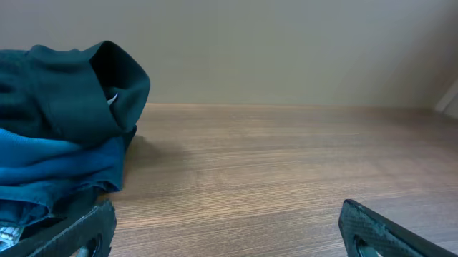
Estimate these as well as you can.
Prompt: what's the side-to-side gap from the fingers to the cloth @ (59, 84)
Response: 19.1 centimeters left

Prompt: From this vantage point, how far off is the cloth @ (59, 84)?
Response: 25.9 centimeters

Prompt: Give the up/down error between the gripper's forward axis and the cloth @ (59, 84), measured in the wrist camera view.
Response: 0.3 centimeters up

